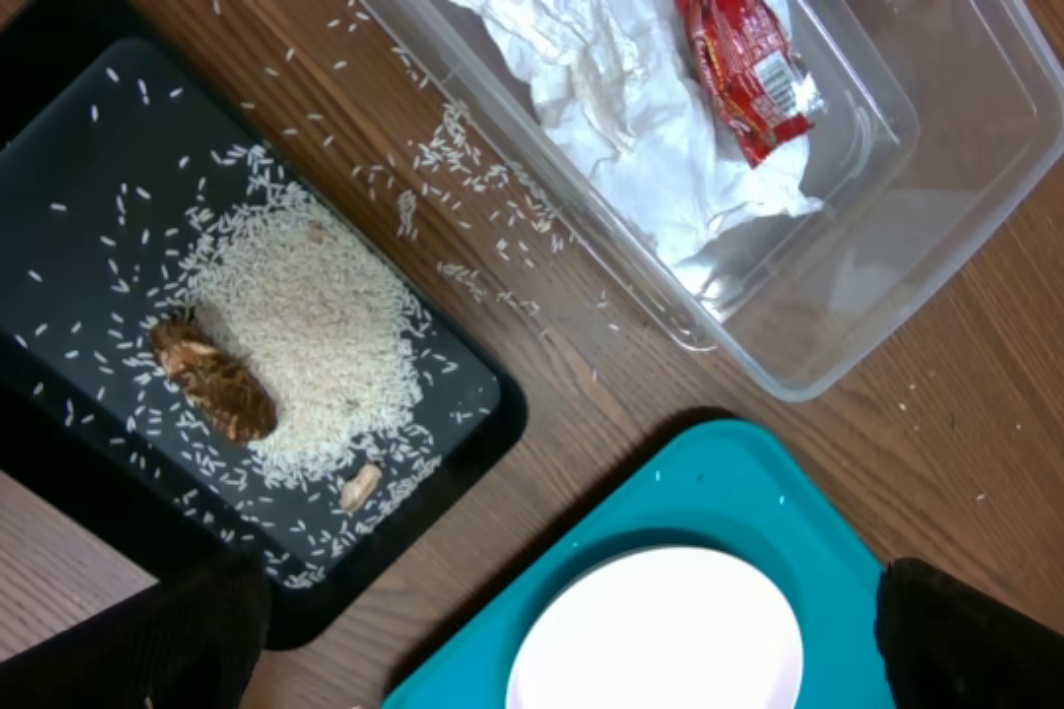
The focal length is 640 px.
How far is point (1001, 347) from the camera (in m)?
0.411
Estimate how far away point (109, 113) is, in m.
0.283
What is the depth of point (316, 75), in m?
0.301
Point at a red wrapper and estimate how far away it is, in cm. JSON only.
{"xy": [755, 77], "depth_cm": 31.4}
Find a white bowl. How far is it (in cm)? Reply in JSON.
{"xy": [666, 633], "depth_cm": 39.3}
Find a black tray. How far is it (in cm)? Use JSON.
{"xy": [42, 158], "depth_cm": 28.1}
